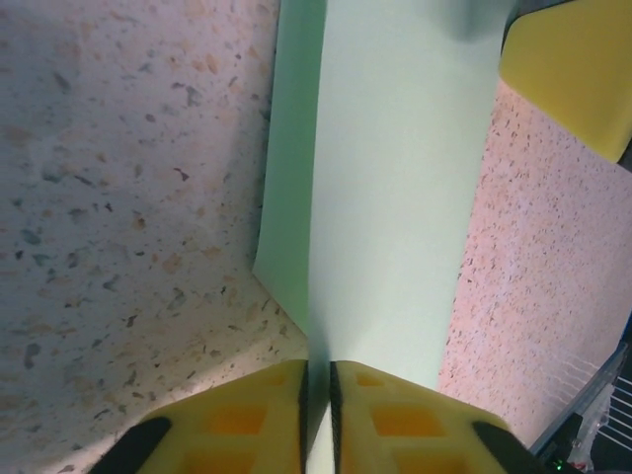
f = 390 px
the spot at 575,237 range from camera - 26cm
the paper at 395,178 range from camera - 12cm
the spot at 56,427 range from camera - 8cm
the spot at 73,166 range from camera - 7cm
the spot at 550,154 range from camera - 19cm
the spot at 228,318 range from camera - 10cm
